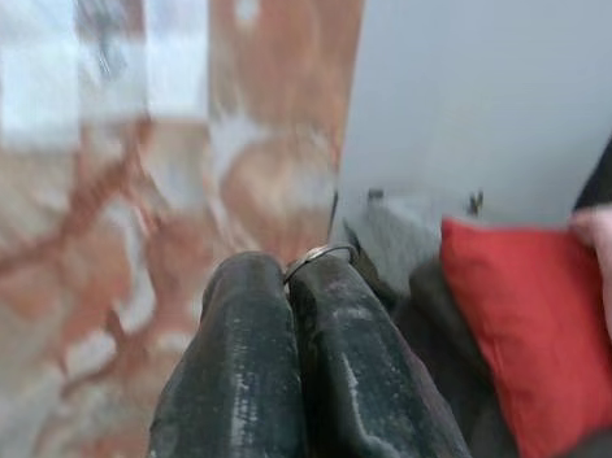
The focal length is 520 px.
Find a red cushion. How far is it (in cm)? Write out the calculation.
Location: (517, 332)
Edges: (503, 227), (590, 433)
Size in the image = √((590 − 503)² + (433 − 227)²) = 224 px
Actual size ≈ 34.7 cm
Distance = focal length × actual size ÷ size in the image = 520 × 34.7 ÷ 224 = 80.6 cm
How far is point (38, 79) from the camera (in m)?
0.226
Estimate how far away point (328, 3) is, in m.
0.317
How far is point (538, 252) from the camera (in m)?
0.807
